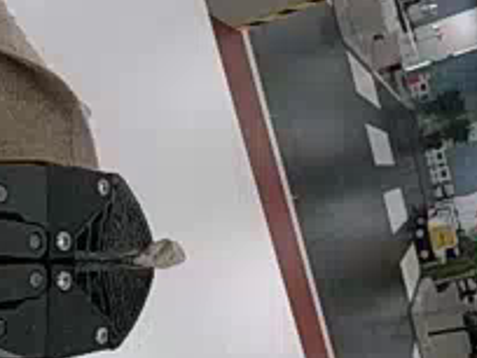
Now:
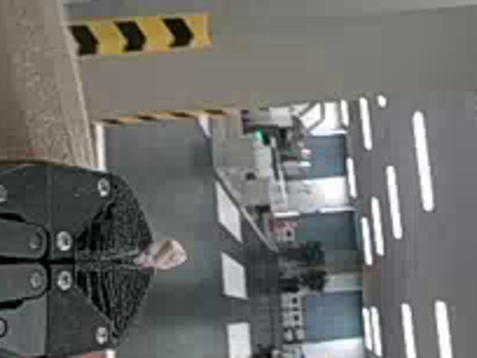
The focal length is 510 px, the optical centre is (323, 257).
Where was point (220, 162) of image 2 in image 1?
[349, 31]
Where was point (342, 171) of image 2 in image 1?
[474, 3]
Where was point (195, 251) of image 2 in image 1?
[343, 129]
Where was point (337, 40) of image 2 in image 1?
out of view
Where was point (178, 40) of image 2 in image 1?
out of view
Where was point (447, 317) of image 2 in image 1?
out of view
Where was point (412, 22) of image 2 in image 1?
out of view
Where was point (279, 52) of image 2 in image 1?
out of view
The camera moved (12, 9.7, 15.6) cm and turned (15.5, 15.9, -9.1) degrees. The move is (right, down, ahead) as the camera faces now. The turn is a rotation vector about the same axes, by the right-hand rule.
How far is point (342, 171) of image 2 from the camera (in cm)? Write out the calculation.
In image 1: (474, 3)
Lens distortion: small
With the camera's turn undone = (474, 3) rotated by (-15.5, -15.9, 9.1) degrees = (345, 178)
Parallax in y = 178 - 171 = 7 px, too small to triangulate
Depth ~ 1242.2 cm
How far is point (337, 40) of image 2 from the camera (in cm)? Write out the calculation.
In image 1: out of view, so can't triangulate
Depth ~ 215.8 cm
